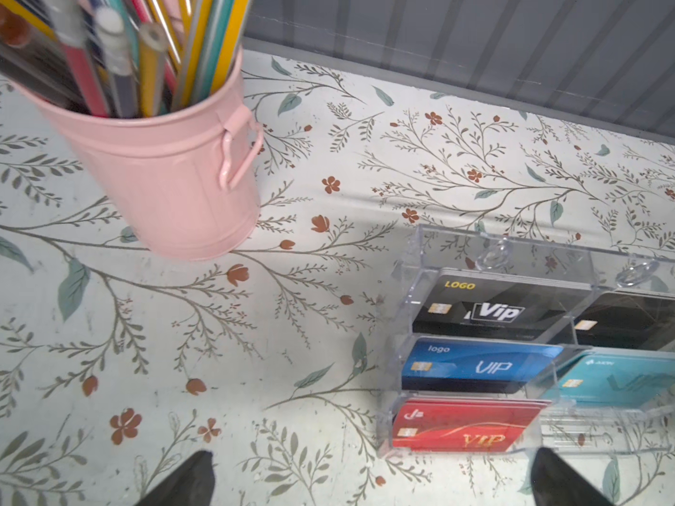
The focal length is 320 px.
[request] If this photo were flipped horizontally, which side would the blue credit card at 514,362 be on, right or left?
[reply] left
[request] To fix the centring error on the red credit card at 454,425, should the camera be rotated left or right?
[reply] right
